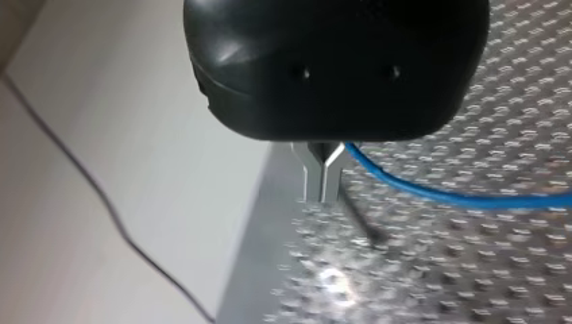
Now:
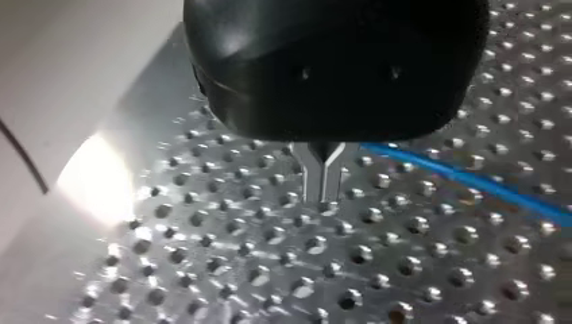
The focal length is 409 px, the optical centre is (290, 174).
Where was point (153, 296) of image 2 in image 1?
out of view
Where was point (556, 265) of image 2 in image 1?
out of view
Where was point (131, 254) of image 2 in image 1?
out of view
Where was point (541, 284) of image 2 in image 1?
out of view
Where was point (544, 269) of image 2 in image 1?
out of view
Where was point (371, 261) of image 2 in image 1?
out of view
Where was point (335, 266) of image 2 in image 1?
out of view
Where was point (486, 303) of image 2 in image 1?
out of view
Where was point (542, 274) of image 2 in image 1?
out of view
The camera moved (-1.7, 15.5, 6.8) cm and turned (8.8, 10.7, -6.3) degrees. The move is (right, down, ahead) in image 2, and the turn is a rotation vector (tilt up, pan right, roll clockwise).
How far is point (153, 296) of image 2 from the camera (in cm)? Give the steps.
In image 1: out of view, so can't triangulate
Depth by eye ≈ 18.0 cm
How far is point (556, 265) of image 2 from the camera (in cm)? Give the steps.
In image 1: out of view, so can't triangulate
Depth by eye ≈ 16.3 cm
